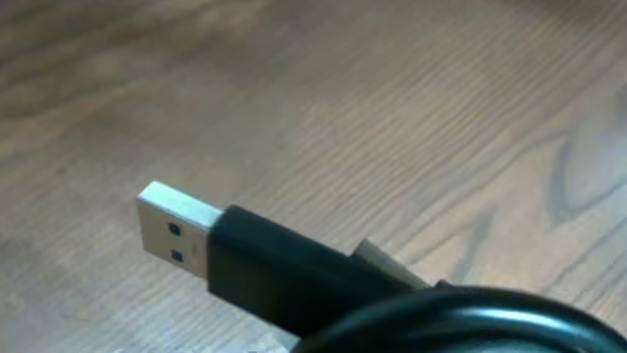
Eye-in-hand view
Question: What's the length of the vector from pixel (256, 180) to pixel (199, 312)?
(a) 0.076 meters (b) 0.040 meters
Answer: a

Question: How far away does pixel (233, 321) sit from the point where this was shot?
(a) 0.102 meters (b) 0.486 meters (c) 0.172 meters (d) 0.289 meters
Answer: d

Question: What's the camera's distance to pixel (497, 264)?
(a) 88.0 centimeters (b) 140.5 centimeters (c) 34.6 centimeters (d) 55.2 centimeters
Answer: c

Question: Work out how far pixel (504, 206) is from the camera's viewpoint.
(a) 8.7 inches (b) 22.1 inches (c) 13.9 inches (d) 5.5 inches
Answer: c

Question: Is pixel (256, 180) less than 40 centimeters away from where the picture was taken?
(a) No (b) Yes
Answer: b

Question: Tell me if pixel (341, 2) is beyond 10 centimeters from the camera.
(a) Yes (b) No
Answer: a

